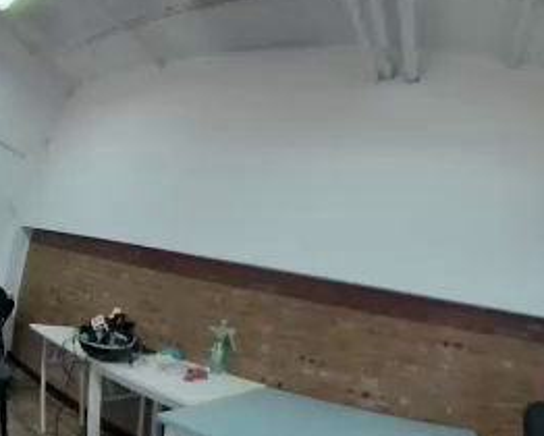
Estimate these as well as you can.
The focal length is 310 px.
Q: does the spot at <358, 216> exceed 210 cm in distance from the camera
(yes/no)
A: no
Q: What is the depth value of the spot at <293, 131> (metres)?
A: 2.065 m
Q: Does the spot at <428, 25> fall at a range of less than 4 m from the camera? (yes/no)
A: yes
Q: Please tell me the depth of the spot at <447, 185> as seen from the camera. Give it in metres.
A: 1.504 m
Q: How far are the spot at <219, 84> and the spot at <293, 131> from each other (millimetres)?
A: 877 mm
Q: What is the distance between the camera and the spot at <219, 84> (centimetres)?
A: 257.3 cm
